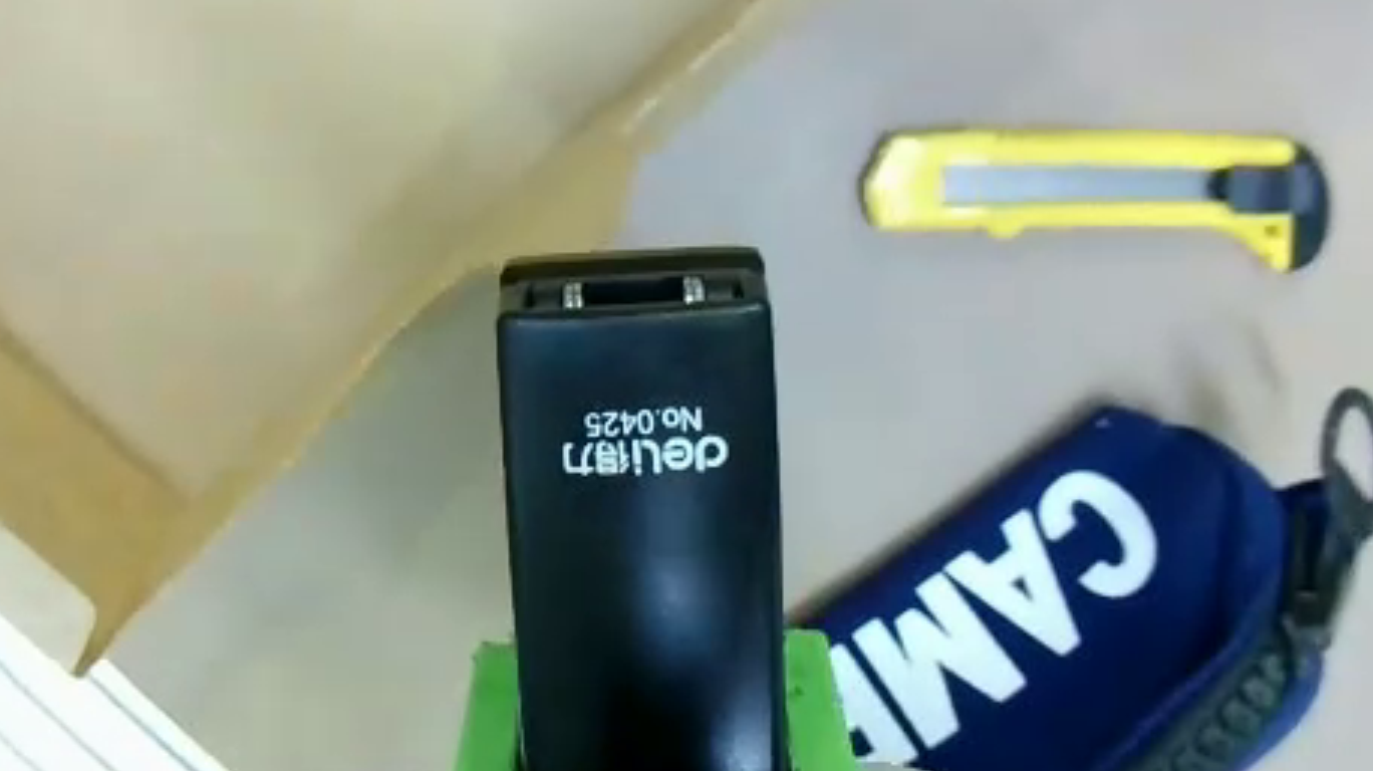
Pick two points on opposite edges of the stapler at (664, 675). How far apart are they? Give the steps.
True size ≈ 2.7 cm
Opposite edges: (518, 681), (786, 671)
Size in pixels = √((786 - 518)² + (681 - 671)²) = 268 px
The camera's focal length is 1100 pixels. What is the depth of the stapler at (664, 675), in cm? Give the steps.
Distance = focal length × true size / size in pixels = 1100 × 2.7 / 268 = 11.1 cm
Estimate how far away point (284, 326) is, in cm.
24.4
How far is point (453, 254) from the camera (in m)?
0.24
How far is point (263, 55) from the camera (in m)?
0.22
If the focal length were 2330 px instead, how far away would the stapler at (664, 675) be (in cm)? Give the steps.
Distance = focal length × true size / size in pixels = 2330 × 2.7 / 268 = 23.5 cm
